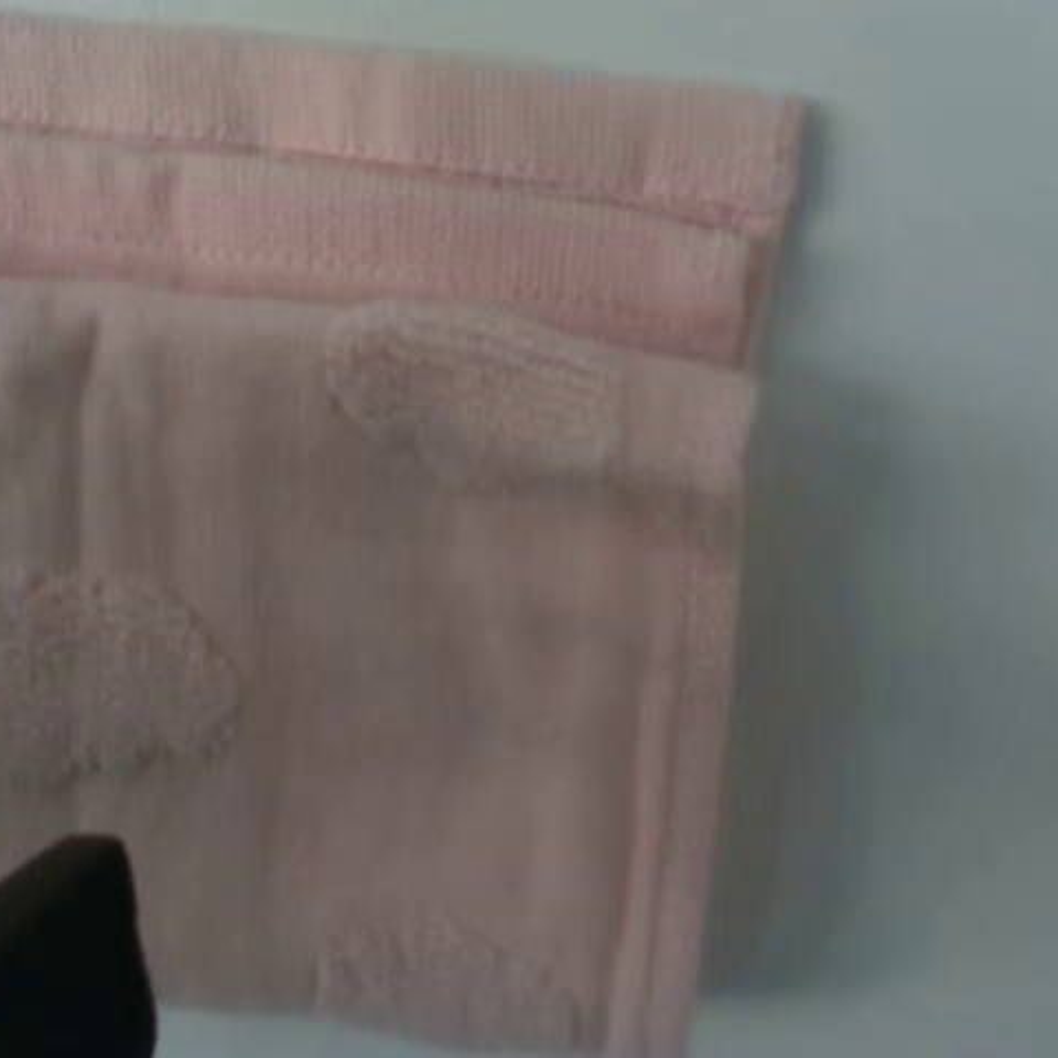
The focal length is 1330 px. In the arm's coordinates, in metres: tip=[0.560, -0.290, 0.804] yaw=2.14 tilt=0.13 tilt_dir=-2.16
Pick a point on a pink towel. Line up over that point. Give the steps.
Pink towel: pixel (331, 391)
Spot straight below the gripper: (664, 655)
Offset right in the picture ≈ -0.042 m
Offset up in the picture ≈ 0.034 m
Picture right, in the arm's axes = (cos(yaw), sin(yaw)) = (cos(2.14), sin(2.14)) = (-0.539, 0.842)
Picture up, in the arm's axes = (-sin(yaw), cos(yaw)) = (-0.842, -0.539)
Move = offset right × picture right + offset up × picture up = -0.042 × (-0.539, 0.842) + 0.034 × (-0.842, -0.539) = (-0.006, -0.054) m
Target = tip + move = (0.560, -0.290) + (-0.006, -0.054) = (0.554, -0.344) m
Distance to move = √((-0.006)² + (-0.054)²) = 0.054 m
Already lined up (within 0.02 m)? 0.054 ≥ 0.02, so no
